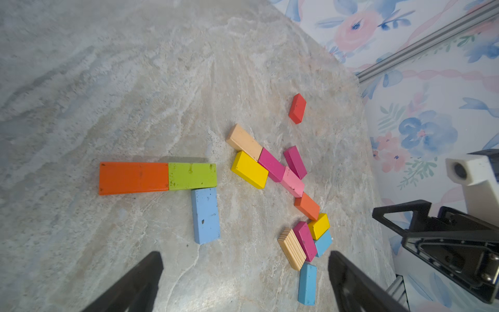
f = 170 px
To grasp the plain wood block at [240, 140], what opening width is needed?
About 1.2 in
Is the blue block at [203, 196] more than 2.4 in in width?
No
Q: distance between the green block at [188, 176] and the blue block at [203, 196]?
About 1.2 in
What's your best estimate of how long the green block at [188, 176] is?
About 2.2 in
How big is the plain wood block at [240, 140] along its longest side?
About 2.3 in
